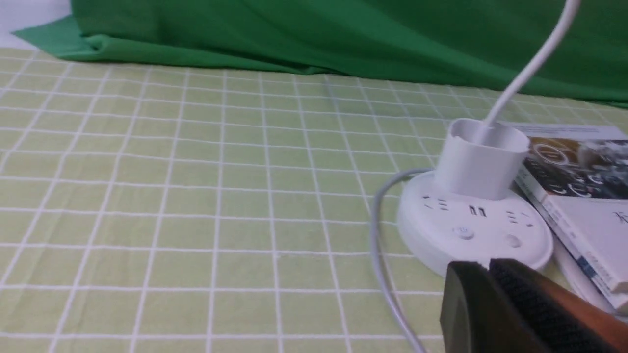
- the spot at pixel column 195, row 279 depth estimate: 0.337 metres
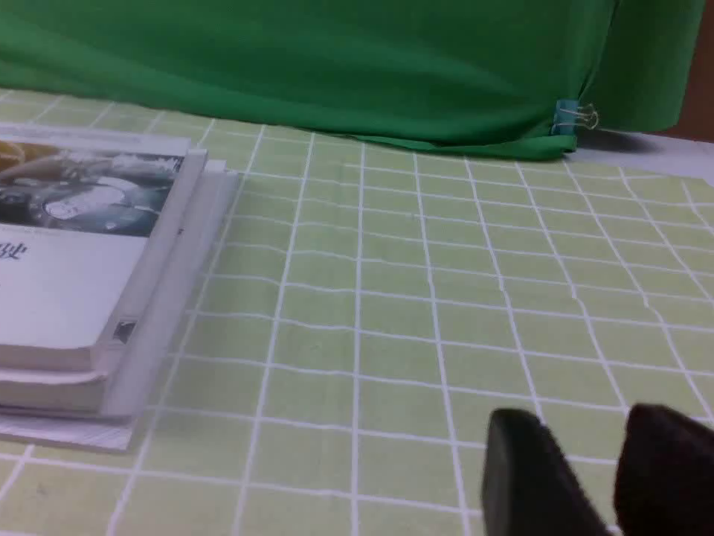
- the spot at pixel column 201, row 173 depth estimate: 0.462 metres
